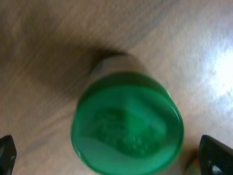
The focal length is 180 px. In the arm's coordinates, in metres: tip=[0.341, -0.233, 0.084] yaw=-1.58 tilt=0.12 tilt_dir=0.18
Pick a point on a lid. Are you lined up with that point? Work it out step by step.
Lid: pixel (126, 125)
Where the gripper would land: (109, 138)
Gap right in the image ≈ 0.010 m
Gap up in the image ≈ 0.009 m
Image right, in the arm's axes = (cos(yaw), sin(yaw)) = (cos(-1.58), sin(-1.58)) = (-0.009, -1.000)
Image up, in the arm's axes = (-sin(yaw), cos(yaw)) = (1.000, -0.009)
Move = gap right × image right + gap up × image up = 0.010 × (-0.009, -1.000) + 0.009 × (1.000, -0.009) = (0.009, -0.010) m
Target = tip + move = (0.341, -0.233) + (0.009, -0.010) = (0.350, -0.243) m
Distance to move = √(0.009² + (-0.010)²) = 0.013 m
Lined up (within 0.02 m)? 0.013 < 0.02, so yes
